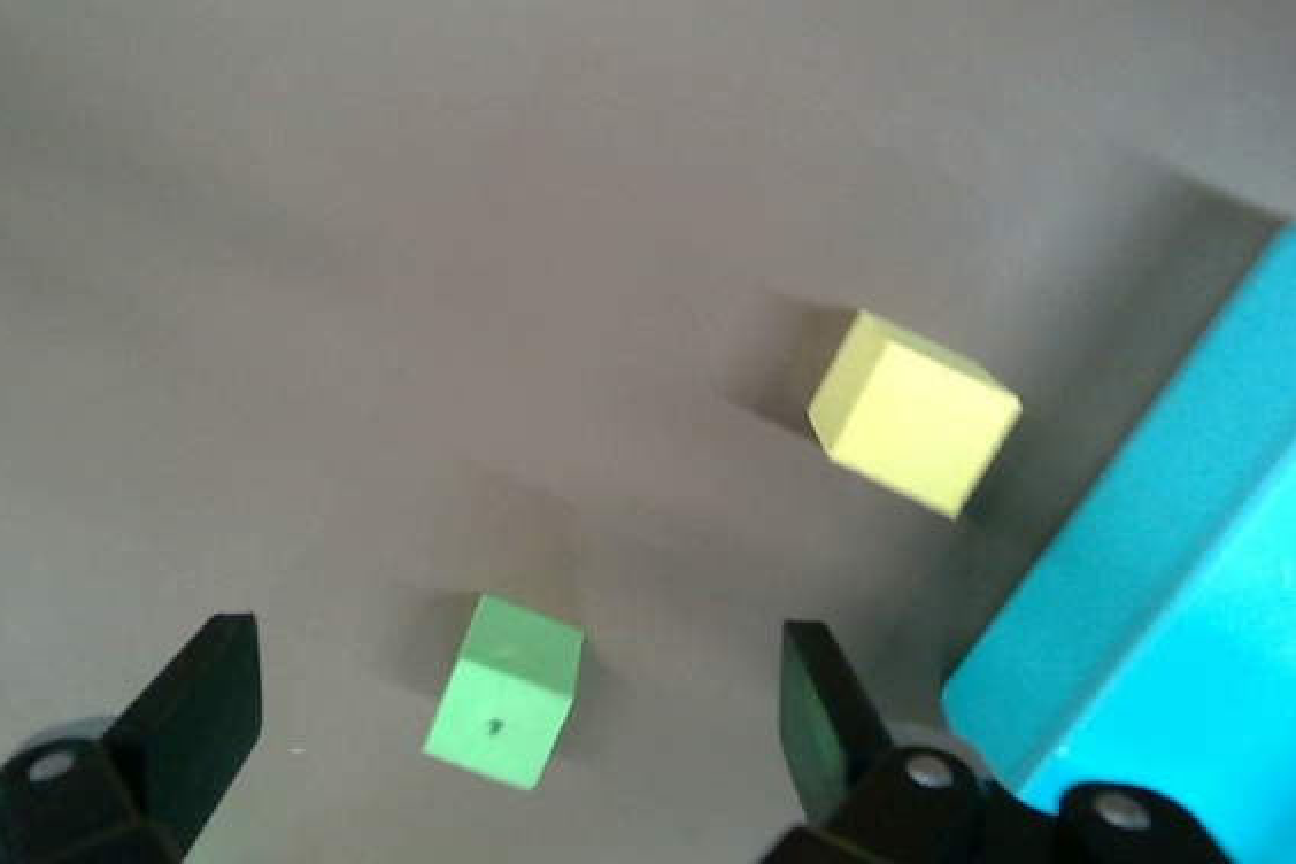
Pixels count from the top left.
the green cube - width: 61 mm
